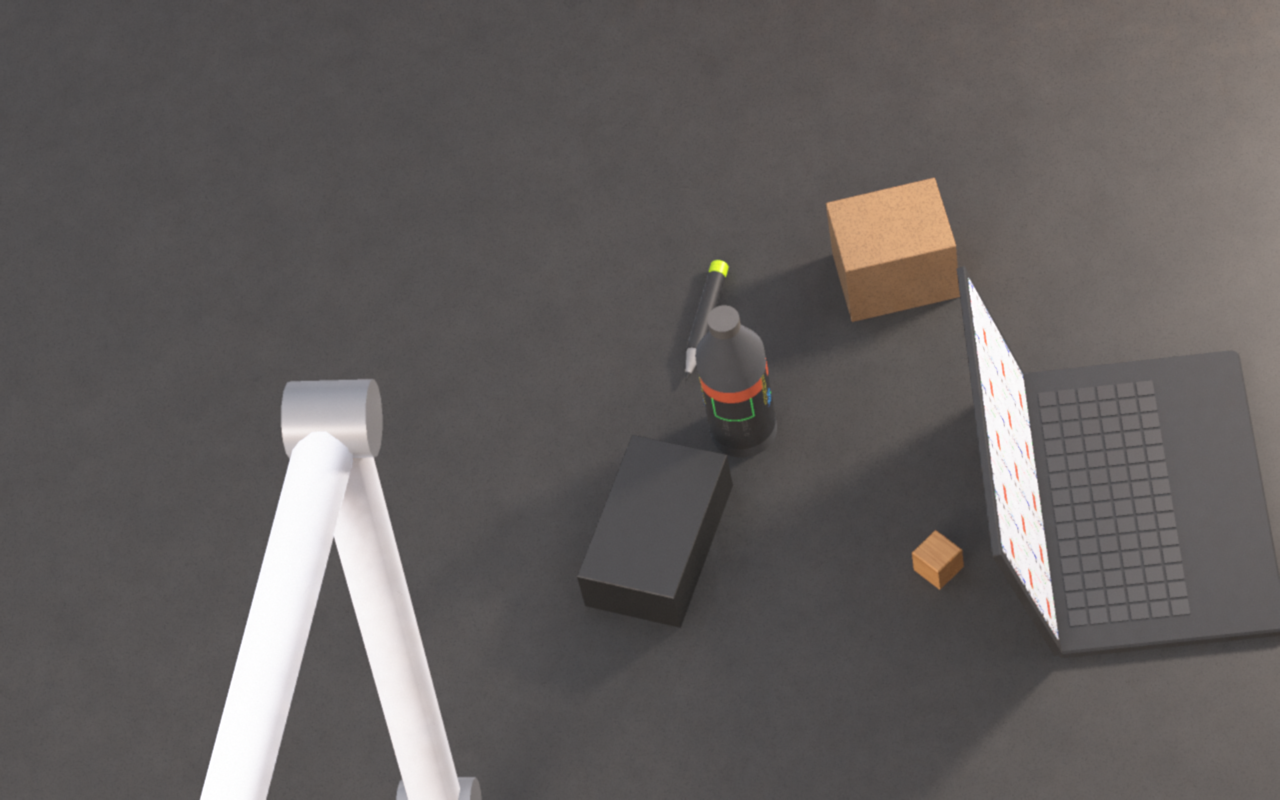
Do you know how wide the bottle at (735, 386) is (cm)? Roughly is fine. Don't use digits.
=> six centimetres
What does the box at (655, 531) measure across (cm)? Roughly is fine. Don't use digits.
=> eleven centimetres
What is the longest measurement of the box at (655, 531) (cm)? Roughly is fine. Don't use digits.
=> seventeen centimetres
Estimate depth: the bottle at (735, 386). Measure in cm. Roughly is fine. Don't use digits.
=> three hundred fifteen centimetres
